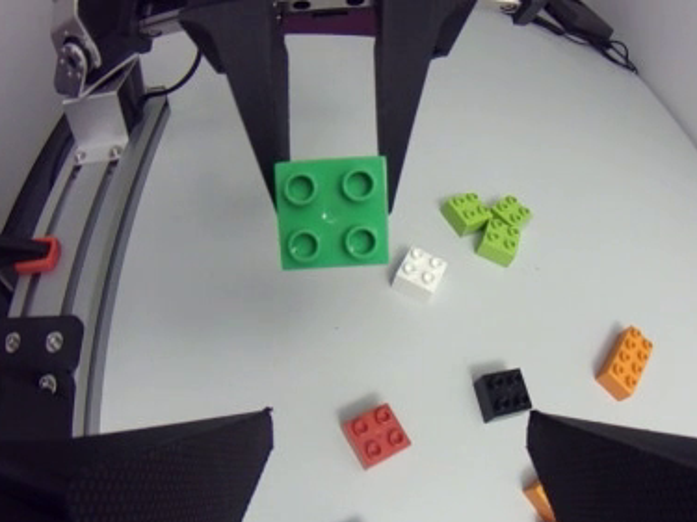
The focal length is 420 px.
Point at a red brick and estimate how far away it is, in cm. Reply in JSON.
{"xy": [376, 431], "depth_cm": 25.4}
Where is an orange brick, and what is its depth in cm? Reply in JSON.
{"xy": [625, 363], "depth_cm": 32.2}
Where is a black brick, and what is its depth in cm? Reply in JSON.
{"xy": [500, 392], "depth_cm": 28.5}
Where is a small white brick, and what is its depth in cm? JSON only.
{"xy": [422, 272], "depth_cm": 31.8}
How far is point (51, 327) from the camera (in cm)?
20.3
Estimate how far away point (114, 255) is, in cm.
26.9
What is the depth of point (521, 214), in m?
0.374
